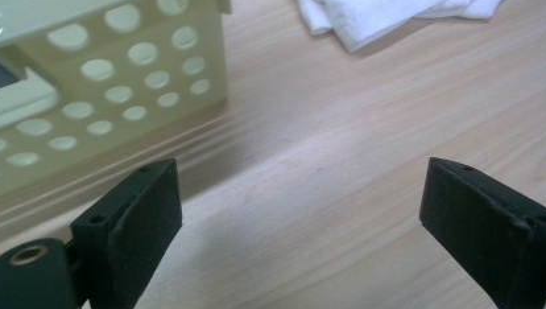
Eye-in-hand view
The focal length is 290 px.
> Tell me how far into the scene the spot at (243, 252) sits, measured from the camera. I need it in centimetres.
12.6 centimetres
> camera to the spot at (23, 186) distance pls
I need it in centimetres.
13.1 centimetres
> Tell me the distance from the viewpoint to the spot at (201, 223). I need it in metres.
0.130 metres
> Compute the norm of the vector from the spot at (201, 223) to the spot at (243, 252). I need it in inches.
0.9 inches
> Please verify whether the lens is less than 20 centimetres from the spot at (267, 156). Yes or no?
Yes
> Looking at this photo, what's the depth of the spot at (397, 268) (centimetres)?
12.7 centimetres
